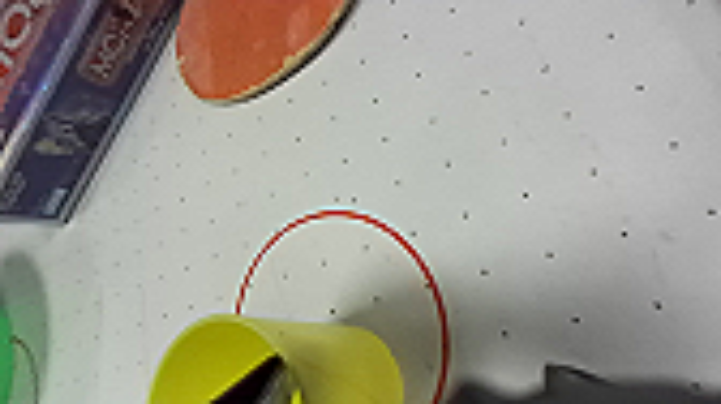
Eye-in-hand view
(1) I'd like the distance from the camera to the red circle at pixel (345, 272). In millimeters, please. Format: JSON
Solution: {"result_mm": 196}
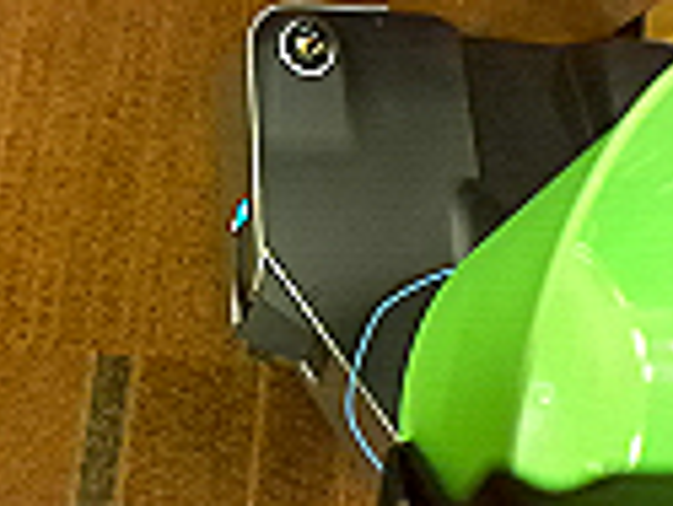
(2) I'd like the distance from the camera to the lime green bowl at pixel (616, 298). In millimeters, please. Format: JSON
Solution: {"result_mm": 175}
